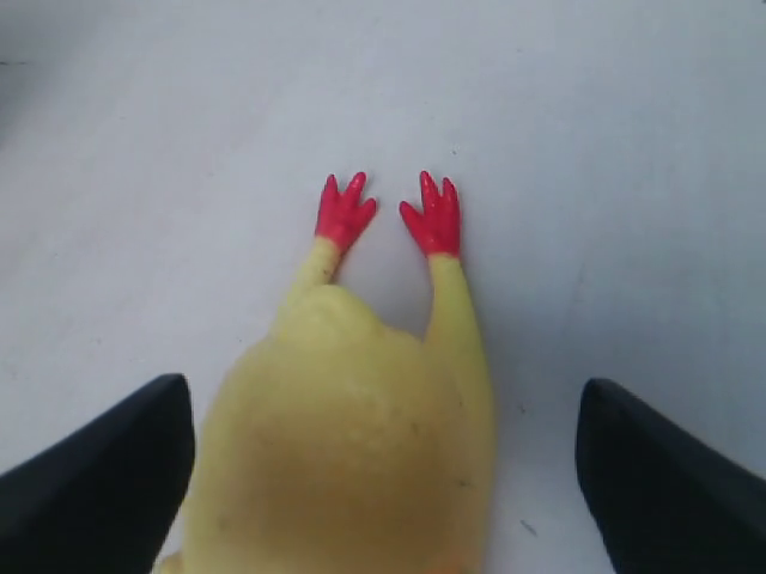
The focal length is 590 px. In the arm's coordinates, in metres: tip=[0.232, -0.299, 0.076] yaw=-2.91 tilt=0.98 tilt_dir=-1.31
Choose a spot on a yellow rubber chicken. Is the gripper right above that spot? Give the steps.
Yellow rubber chicken: at (347, 455)
Spot straight below the gripper: (392, 455)
Gap right in the image ≈ -0.010 m
Gap up in the image ≈ 0.000 m
Image right, in the arm's axes = (cos(yaw), sin(yaw)) = (cos(-2.91), sin(-2.91)) = (-0.973, -0.230)
Image up, in the arm's axes = (-sin(yaw), cos(yaw)) = (0.230, -0.973)
Move = gap right * image right + gap up * image up = -0.010 * (-0.973, -0.230) + 0.000 * (0.230, -0.973) = (0.010, 0.002) m
Target = tip + move = (0.232, -0.299) + (0.010, 0.002) = (0.242, -0.297) m
Length of the move = sqrt(0.010^2 + 0.002^2) = 0.010 m
Lined up (within 0.02 m)? 0.010 < 0.02, so yes
